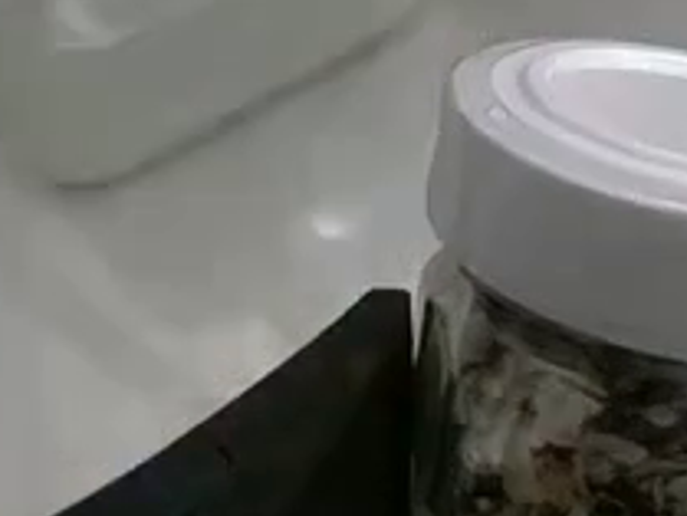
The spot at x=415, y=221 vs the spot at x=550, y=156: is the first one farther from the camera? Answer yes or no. Yes
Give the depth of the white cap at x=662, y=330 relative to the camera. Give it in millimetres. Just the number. 77
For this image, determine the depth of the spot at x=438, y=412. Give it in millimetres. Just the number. 89
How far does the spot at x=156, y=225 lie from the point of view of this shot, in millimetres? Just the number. 301
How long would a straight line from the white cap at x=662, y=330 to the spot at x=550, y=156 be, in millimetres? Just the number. 15
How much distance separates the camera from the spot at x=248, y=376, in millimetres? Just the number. 273
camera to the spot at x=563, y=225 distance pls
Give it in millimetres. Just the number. 77
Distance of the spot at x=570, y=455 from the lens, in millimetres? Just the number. 81
